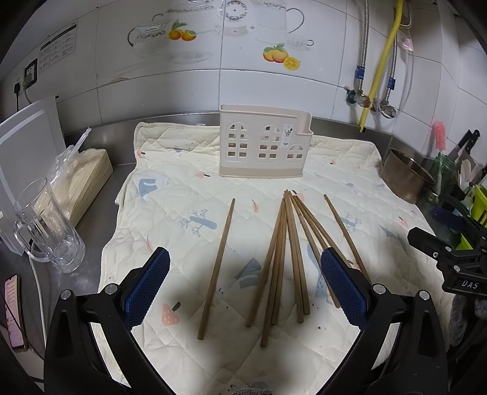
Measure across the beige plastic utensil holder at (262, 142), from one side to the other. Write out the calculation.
Actual size: about 15.6 cm
Opposite edges: (264, 178), (267, 106)
Size in pixels = sqrt((267 - 264)^2 + (178 - 106)^2) = 72 px
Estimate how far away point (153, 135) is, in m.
0.389
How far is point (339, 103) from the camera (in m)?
0.459
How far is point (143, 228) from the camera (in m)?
0.264
